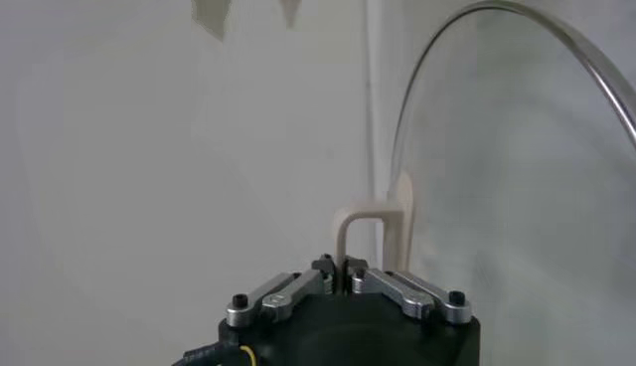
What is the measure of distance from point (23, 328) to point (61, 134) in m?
0.35

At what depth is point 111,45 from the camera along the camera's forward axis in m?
0.50

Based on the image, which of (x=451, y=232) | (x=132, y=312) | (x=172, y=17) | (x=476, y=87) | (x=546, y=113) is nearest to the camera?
(x=546, y=113)

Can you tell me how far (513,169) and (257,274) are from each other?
18.57 inches

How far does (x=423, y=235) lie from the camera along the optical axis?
0.35 metres

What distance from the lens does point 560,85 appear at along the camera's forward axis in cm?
16.2

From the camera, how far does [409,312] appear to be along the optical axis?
15.7 cm

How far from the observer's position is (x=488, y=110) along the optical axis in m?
0.22

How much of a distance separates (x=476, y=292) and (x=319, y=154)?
0.35m

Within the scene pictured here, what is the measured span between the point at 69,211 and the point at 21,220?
7.7cm

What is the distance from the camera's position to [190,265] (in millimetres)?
568

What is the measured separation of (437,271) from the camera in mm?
326

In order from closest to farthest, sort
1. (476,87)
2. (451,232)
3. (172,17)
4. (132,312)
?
(476,87)
(451,232)
(172,17)
(132,312)

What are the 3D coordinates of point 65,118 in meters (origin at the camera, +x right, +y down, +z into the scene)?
(-0.397, -0.109, 0.510)

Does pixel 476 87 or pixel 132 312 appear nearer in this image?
pixel 476 87

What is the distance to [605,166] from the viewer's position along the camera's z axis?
0.468 feet

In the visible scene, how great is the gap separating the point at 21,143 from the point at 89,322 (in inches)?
12.56

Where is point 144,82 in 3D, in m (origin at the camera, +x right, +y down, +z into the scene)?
(-0.272, -0.166, 0.510)

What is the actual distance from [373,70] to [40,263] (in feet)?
2.08

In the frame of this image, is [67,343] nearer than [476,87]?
No

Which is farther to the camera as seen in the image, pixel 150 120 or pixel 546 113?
pixel 150 120

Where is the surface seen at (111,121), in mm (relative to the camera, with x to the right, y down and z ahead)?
(-328, -105, 517)

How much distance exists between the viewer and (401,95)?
15.32 inches
